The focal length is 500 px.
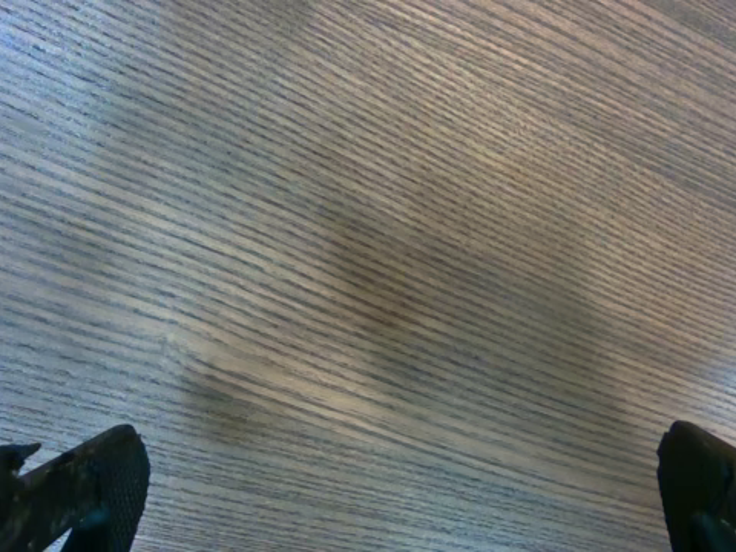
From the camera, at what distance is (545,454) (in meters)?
0.14

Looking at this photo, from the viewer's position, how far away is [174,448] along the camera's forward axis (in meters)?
0.13

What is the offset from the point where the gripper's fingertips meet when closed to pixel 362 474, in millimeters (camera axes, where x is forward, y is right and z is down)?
(42, -8, 20)

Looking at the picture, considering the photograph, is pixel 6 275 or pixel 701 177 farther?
pixel 701 177

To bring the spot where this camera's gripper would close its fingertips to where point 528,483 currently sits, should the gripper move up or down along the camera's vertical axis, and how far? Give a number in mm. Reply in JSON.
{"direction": "down", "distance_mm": 28}

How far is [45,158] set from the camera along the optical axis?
118mm

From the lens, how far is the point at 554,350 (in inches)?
5.56

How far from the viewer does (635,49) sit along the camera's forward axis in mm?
135

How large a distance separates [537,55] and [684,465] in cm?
10.6

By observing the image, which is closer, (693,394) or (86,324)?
(86,324)

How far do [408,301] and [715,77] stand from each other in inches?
4.49

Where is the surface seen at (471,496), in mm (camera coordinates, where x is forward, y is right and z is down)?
(142, 30, 64)

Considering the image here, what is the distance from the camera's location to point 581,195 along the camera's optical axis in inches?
5.41

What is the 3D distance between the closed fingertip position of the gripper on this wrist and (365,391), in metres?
0.04

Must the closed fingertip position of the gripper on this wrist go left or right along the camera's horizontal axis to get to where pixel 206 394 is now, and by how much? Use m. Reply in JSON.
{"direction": "left", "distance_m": 0.047}

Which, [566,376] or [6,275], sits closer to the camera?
[6,275]

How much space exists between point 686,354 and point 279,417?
124mm

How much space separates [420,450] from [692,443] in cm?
7.3

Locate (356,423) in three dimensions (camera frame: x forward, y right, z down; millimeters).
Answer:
(135, -3, 40)

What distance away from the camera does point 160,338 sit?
0.411 feet

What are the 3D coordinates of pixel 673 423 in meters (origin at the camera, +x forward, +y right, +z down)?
(0.150, 0.097, 0.047)

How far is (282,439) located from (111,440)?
2.06 inches

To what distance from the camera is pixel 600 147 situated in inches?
5.39

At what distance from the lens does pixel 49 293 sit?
0.12m
